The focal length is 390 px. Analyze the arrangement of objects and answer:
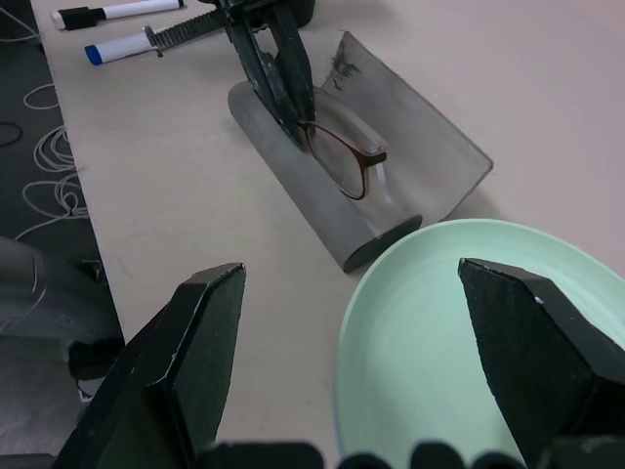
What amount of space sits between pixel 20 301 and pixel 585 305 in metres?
0.503

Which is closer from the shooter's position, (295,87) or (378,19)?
(295,87)

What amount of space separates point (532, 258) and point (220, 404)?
217 mm

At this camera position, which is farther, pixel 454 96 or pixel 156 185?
pixel 454 96

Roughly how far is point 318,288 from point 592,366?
16.8 centimetres

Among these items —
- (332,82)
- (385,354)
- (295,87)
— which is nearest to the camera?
(385,354)

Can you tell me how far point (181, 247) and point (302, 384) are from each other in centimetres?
10.6

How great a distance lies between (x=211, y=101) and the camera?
1.008ft

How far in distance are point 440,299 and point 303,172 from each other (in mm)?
111

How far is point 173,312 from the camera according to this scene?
72 millimetres

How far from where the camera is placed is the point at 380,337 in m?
0.194

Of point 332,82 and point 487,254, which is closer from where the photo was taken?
point 487,254

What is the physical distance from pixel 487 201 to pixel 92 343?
1.834ft

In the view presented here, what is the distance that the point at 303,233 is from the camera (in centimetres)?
24.3

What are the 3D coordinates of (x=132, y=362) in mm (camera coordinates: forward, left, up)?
(63, 29, -20)

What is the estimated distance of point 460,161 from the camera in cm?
24.9

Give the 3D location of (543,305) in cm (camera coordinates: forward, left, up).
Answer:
(7.2, -4.4, -1.2)

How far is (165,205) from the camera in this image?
0.245 m

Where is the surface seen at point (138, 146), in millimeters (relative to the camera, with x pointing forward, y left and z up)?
(271, 120, 66)

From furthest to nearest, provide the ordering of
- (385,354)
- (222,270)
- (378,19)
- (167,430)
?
(378,19) > (385,354) > (222,270) > (167,430)

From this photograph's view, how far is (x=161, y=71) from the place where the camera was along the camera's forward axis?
1.052ft

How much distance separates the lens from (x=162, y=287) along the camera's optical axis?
214 mm

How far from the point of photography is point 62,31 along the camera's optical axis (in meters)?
0.337
